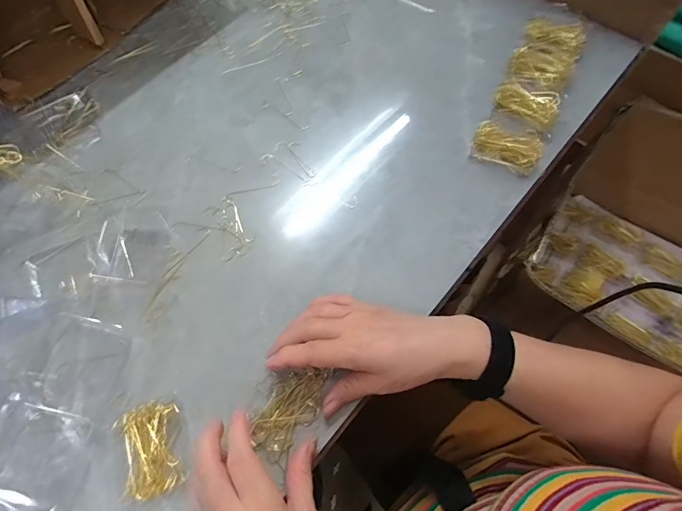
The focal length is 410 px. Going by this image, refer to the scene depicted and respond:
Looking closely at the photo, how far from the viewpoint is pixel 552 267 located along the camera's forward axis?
2.348 feet

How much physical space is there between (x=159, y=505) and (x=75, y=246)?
27.1cm

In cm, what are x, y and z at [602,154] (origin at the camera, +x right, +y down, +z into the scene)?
(43.8, -16.8, 68.9)

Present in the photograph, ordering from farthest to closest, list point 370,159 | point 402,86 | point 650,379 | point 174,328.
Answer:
point 402,86, point 370,159, point 174,328, point 650,379

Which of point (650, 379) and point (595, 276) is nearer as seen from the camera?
point (650, 379)

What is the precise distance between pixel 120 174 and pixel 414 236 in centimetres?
34.3

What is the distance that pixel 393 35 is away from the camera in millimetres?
580

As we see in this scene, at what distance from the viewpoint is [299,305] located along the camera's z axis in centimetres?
39.9

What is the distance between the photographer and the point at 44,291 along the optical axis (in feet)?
1.35

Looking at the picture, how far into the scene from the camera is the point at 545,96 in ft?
1.61

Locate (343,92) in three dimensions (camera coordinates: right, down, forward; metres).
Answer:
(0.003, -0.209, 0.528)

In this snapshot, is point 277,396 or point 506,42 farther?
point 506,42

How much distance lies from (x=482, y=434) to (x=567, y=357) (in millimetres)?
199

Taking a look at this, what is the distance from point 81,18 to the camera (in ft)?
1.74

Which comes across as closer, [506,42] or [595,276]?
[506,42]

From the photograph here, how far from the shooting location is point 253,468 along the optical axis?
0.918 feet

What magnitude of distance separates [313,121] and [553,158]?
282 mm

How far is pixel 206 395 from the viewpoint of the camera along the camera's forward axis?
0.37m

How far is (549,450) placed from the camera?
0.47m

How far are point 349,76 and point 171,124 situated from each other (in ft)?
0.78

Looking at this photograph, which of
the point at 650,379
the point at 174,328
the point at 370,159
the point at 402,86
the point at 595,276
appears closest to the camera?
the point at 650,379

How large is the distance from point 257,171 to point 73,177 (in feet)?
0.69

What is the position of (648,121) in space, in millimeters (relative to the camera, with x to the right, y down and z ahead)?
(446, -194, 596)
